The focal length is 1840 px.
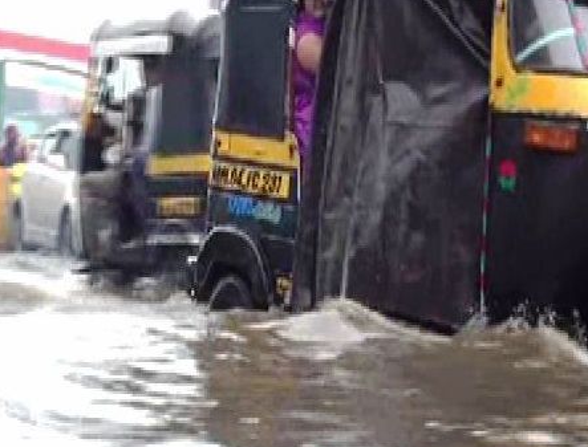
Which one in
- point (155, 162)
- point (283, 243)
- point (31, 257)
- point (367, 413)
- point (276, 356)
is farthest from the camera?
point (31, 257)

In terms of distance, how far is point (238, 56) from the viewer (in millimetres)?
10020

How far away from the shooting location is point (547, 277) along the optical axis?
829 cm

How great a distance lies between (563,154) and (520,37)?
573 mm

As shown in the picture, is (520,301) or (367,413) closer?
(367,413)

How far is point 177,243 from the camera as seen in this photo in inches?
495

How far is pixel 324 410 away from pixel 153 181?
648 cm

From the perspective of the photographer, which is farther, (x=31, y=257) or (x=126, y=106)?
(x=31, y=257)

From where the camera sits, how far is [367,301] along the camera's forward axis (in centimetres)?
873

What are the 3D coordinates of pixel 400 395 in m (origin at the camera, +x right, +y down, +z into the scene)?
(0.40, 0.64, 6.87)

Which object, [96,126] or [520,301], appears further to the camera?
[96,126]

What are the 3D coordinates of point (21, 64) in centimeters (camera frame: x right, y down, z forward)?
(-406, -238, 2734)

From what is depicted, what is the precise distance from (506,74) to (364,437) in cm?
274

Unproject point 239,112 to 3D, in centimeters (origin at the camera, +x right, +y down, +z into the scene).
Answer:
(-29, -60, 989)

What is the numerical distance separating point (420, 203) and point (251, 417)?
2.52 m

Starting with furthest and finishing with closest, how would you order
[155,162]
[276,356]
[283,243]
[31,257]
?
[31,257] → [155,162] → [283,243] → [276,356]

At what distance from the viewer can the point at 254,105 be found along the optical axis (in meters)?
9.74

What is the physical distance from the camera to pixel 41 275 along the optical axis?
14.9 metres

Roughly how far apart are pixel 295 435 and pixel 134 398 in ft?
2.97

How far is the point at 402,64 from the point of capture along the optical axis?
28.7 ft

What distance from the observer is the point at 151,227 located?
12.8 meters

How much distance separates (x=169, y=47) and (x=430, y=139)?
495cm

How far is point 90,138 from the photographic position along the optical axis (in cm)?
1410
